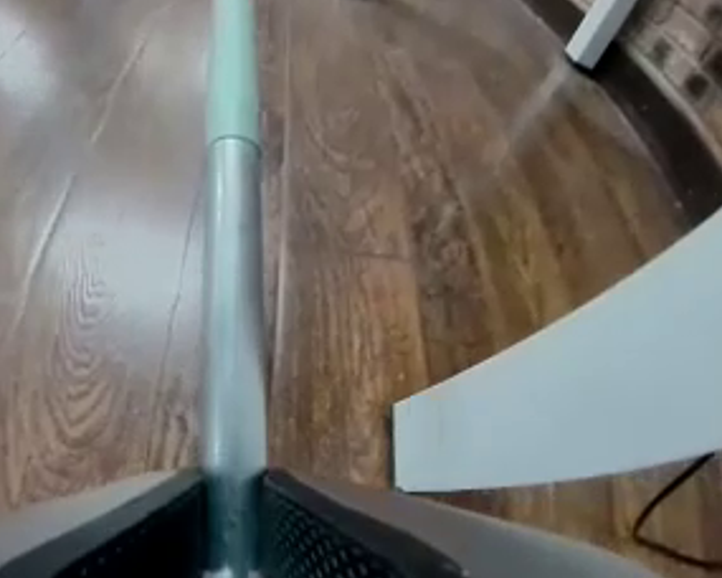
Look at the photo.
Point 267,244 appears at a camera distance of 271 millimeters.
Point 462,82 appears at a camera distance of 513 millimeters.
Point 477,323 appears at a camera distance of 308 millimeters.
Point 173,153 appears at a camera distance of 279 millimeters.
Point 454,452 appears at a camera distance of 178 millimeters.
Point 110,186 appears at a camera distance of 242 millimeters.
